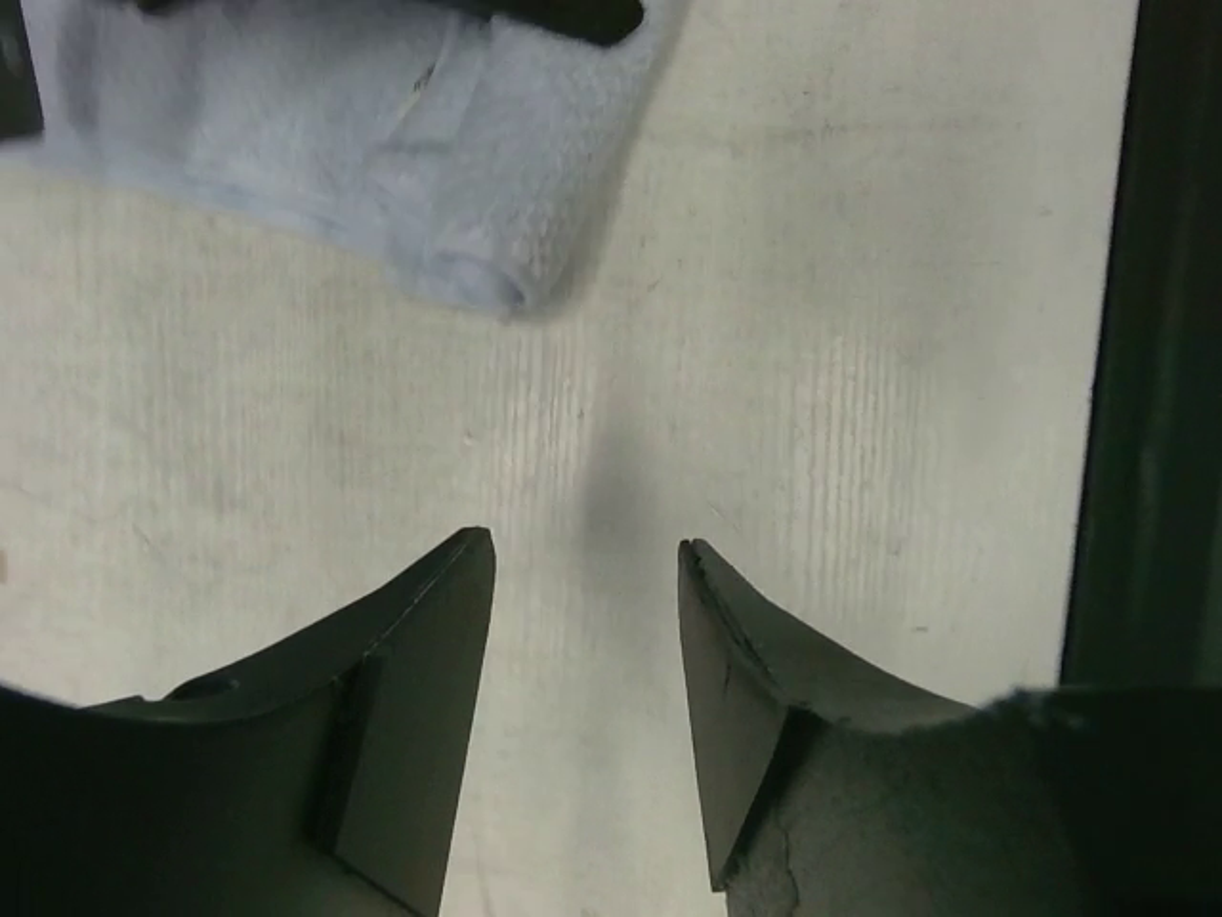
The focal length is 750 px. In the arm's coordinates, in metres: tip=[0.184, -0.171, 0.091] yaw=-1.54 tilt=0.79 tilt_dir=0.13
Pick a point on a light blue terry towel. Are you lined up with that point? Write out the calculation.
Light blue terry towel: at (443, 142)
Going straight down, the gripper lands at: (621, 497)
Error right in the image: about -0.053 m
Error up in the image: about 0.104 m
Image right, in the arm's axes = (cos(yaw), sin(yaw)) = (cos(-1.54), sin(-1.54)) = (0.031, -1.000)
Image up, in the arm's axes = (-sin(yaw), cos(yaw)) = (1.000, 0.031)
Move = error right * image right + error up * image up = -0.053 * (0.031, -1.000) + 0.104 * (1.000, 0.031) = (0.102, 0.056) m
Target = tip + move = (0.184, -0.171) + (0.102, 0.056) = (0.286, -0.115) m
Distance to move = sqrt(0.102^2 + 0.056^2) = 0.116 m
Lined up (within 0.02 m)? 0.116 >= 0.02, so no
